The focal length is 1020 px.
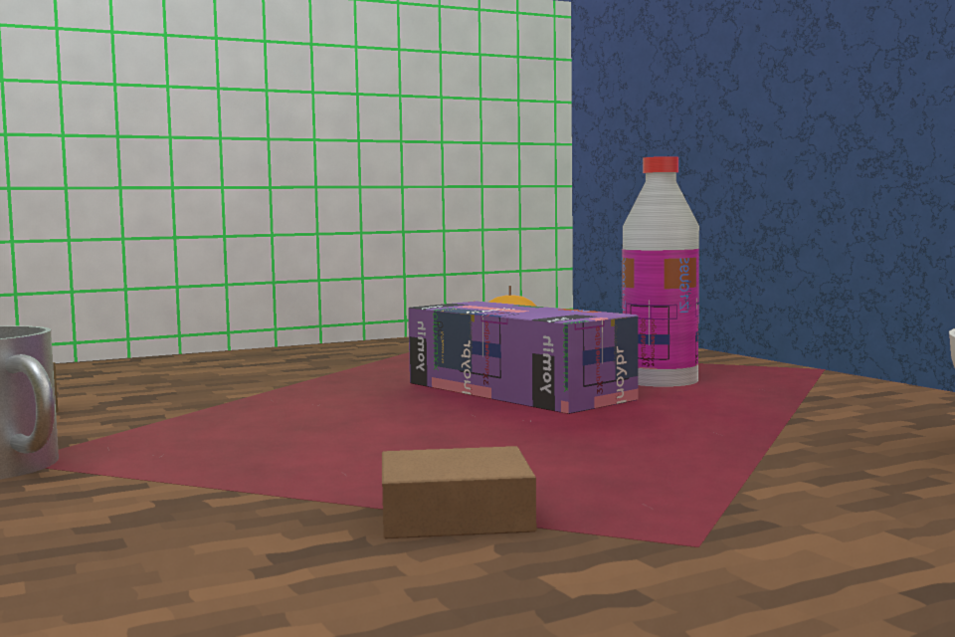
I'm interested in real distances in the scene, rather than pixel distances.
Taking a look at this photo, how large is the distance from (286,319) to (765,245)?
3631 millimetres

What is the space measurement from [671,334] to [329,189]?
49.9cm

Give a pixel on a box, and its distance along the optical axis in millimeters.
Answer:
(457, 492), 478 millimeters

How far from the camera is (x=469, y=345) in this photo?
33.21 inches

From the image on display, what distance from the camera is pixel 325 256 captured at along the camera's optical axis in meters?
1.201

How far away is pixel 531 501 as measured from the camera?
0.482 m

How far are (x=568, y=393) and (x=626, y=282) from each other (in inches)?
6.55

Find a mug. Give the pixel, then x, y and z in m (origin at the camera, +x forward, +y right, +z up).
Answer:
(22, 403), at (0.606, -0.270, -0.051)

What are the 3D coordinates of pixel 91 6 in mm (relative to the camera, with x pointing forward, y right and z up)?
(1062, -403, 325)

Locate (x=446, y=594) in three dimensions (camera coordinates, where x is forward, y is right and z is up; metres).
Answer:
(0.407, -0.013, -0.110)

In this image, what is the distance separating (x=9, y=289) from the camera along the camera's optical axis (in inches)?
41.35

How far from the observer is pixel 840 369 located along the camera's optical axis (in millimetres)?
4230

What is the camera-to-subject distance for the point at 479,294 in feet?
4.257

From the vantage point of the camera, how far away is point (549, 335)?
77.1cm

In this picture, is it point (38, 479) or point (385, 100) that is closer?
point (38, 479)

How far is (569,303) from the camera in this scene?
1.359m

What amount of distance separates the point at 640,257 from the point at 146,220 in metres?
0.553

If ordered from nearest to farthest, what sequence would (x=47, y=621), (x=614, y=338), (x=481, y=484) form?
(x=47, y=621)
(x=481, y=484)
(x=614, y=338)
